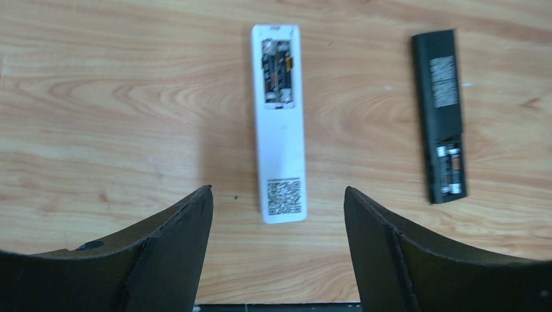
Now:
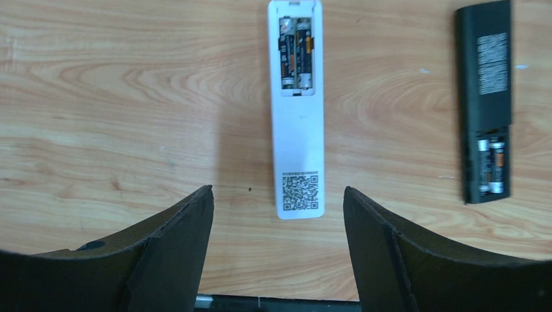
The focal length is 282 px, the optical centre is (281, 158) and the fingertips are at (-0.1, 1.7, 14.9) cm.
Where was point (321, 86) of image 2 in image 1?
[300, 100]
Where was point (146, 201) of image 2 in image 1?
[133, 212]
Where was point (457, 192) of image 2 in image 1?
[423, 194]
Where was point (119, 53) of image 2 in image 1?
[110, 70]
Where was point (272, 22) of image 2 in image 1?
[255, 44]
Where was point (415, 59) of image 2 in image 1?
[380, 77]
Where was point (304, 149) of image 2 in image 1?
[287, 157]
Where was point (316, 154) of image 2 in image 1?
[297, 162]
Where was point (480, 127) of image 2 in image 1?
[438, 136]
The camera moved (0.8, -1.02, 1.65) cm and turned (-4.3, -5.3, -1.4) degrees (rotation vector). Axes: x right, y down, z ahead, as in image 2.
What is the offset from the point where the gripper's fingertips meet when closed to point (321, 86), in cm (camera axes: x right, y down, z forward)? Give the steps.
In image 1: (300, 100)
Lens distortion: small
Corrected for the turn = (300, 100) rotated by (4.3, 5.3, 1.4) degrees = (329, 78)
Disparity in x = 329 - 321 = 8 px, too small to triangulate
Depth by eye ≈ 19.0 cm
Right of the camera = (x - centre x) * depth / focal length = (321 - 281) * 19.0 / 282 = 2.7 cm
Down from the camera = (y - centre y) * depth / focal length = (86 - 158) * 19.0 / 282 = -4.9 cm
Offset = (right, down, depth) - fingertips = (2.7, -4.9, 19.0) - (-0.1, 1.7, 14.9) = (2.8, -6.6, 4.1) cm
Is that point where the fingertips would close? no
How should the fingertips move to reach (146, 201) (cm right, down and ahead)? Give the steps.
In image 1: (133, 212)
Lens distortion: small
Corrected for the turn = (133, 212) rotated by (4.3, 5.3, 1.4) degrees = (165, 185)
Disparity in x = 165 - 146 = 19 px
Pixels from centre = 165 - 281 = -116 px
Depth = (focal length * move right - pixels from centre * move ahead) / disparity = (282 * 0.8 - (-116) * 1.65) / 19 = (225.6 - (-191.4)) / 19 = 417 / 19 = 21.9 cm
Right of the camera = (x - centre x) * depth / focal length = (146 - 281) * 21.9 / 282 = -10.5 cm
Down from the camera = (y - centre y) * depth / focal length = (201 - 158) * 21.9 / 282 = 3.3 cm
Offset = (right, down, depth) - fingertips = (-10.5, 3.3, 21.9) - (-0.1, 1.7, 14.9) = (-10.4, 1.6, 7.0) cm
Is that point where the fingertips would close? no
